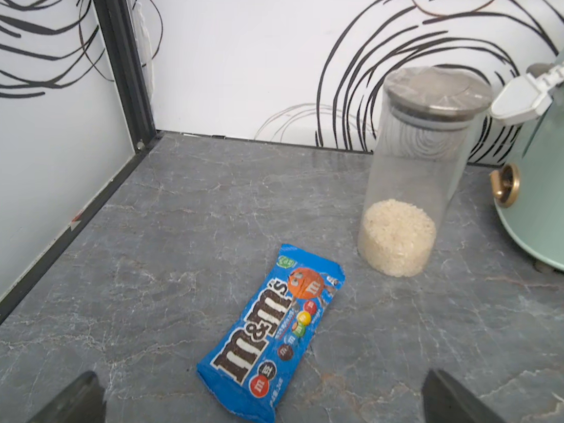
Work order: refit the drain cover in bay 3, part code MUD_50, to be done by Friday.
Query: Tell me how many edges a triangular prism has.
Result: A triangular prism has nine edges.
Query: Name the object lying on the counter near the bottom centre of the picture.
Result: It is a blue packet of M&M's candy.
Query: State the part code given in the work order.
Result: The part code is MUD_50.
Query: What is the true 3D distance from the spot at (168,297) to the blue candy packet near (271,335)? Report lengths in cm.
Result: 9.6
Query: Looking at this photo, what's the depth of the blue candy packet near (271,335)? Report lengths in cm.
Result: 26.1
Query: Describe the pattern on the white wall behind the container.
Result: The wall has sweeping, curved black lines that form partial rings.
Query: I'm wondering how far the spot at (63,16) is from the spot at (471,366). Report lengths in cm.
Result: 50.8
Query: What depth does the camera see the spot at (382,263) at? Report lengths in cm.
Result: 30.7
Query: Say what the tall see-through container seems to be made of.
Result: It seems to be made of clear glass or plastic.
